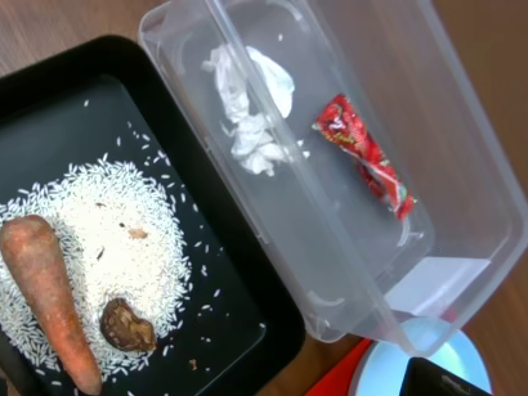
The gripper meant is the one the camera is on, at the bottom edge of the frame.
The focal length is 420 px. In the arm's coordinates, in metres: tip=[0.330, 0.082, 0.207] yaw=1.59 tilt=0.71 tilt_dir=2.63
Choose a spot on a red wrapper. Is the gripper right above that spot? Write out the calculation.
Red wrapper: at (340, 126)
Where the gripper would land: (80, 320)
Error right in the picture: about 0.220 m
Error up in the picture: about 0.171 m
Picture right, in the arm's axes = (cos(yaw), sin(yaw)) = (cos(1.59), sin(1.59)) = (-0.019, 1.000)
Picture up, in the arm's axes = (-sin(yaw), cos(yaw)) = (-1.000, -0.019)
Move = error right * picture right + error up * picture up = 0.220 * (-0.019, 1.000) + 0.171 * (-1.000, -0.019) = (-0.175, 0.217) m
Target = tip + move = (0.330, 0.082) + (-0.175, 0.217) = (0.155, 0.299) m
Length of the move = sqrt((-0.175)^2 + 0.217^2) = 0.279 m
Lined up (within 0.02 m)? 0.279 >= 0.02, so no
